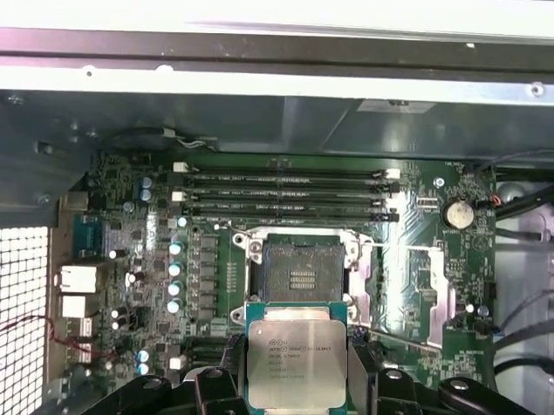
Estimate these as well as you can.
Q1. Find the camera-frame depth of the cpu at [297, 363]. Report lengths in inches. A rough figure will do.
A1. 6 inches

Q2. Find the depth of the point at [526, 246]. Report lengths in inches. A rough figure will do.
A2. 11 inches

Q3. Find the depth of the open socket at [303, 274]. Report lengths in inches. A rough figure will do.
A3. 10 inches

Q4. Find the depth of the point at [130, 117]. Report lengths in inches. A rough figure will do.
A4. 7 inches

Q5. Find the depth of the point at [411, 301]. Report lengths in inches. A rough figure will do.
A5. 10 inches

